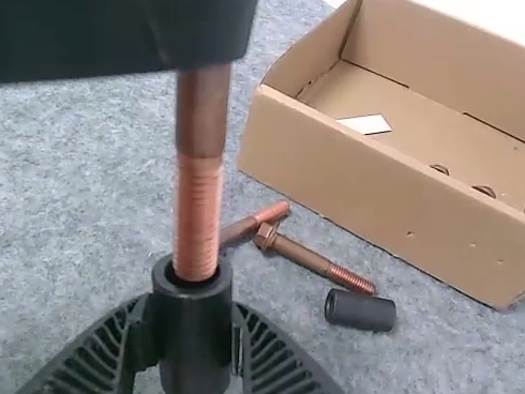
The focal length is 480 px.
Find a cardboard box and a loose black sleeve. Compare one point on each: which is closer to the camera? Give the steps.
Cardboard box: at (380, 212), depth ≈ 29.0 cm
Loose black sleeve: at (360, 308), depth ≈ 26.1 cm
Depths: 26.1 < 29.0
Closer to the camera: loose black sleeve
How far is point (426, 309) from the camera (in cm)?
28.5
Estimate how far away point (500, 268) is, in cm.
26.8
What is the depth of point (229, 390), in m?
0.241
